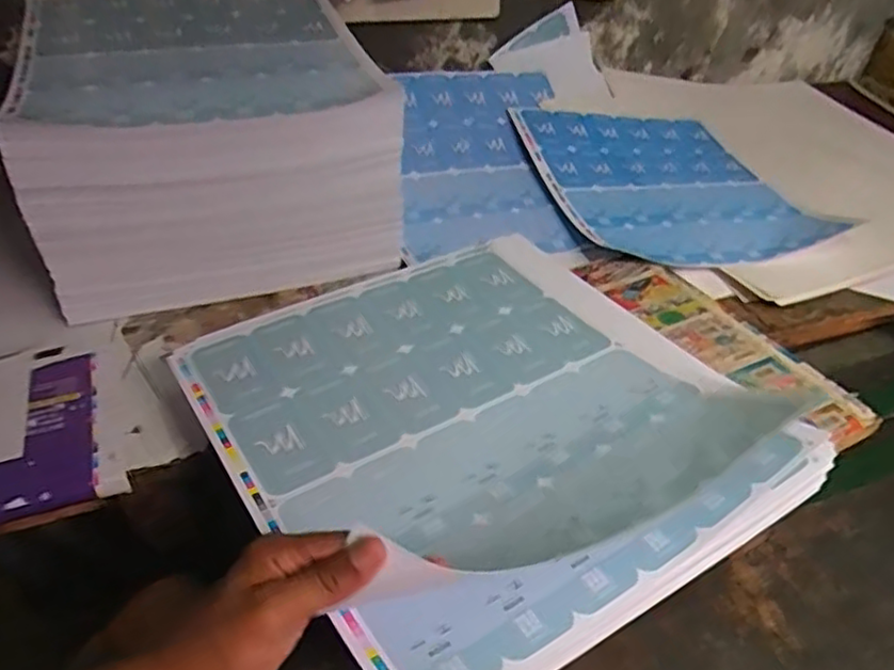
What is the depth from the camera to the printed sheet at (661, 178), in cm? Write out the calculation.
Edge pixels: (509, 111), (853, 225)
Actual size across the view: about 50.5 cm
Apparent size = sqrt((853 - 509)^2 + (225 - 111)^2) = 362 px
Focal length: about 700 px
Distance from the camera = focal length * actual size / apparent size = 700 * 50.5 / 362 = 97.7 cm
